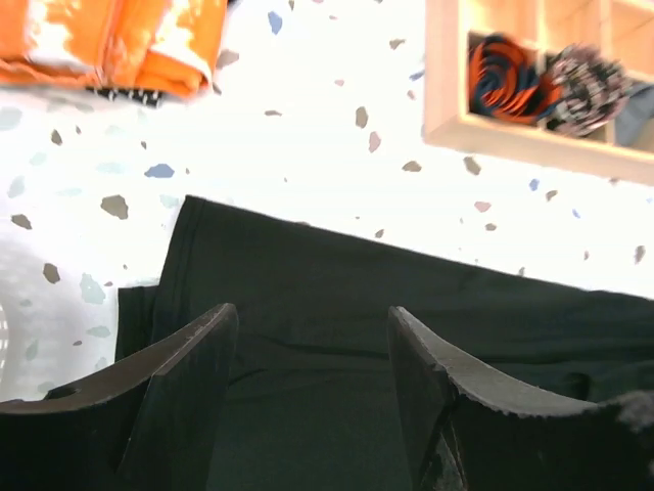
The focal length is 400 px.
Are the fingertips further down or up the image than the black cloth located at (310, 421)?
In the image, the fingertips appear further up.
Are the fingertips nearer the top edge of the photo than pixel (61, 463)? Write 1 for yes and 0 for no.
1.
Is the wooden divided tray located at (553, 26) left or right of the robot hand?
Looks like right.
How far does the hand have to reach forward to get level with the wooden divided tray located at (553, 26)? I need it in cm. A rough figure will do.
33 cm in the pointing direction.
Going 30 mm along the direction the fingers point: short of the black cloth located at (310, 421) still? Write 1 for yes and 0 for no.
0
